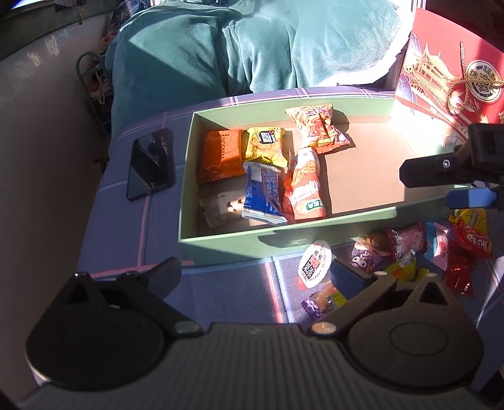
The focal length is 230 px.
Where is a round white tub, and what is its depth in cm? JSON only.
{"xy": [315, 263], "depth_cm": 21.8}
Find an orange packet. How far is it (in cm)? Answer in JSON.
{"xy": [220, 156], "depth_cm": 32.4}
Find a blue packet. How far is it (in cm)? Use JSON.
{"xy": [263, 197], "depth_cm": 26.7}
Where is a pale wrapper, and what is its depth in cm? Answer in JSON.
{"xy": [217, 205], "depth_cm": 27.6}
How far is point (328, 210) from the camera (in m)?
0.282
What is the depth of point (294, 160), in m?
0.328
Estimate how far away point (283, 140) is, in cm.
37.2
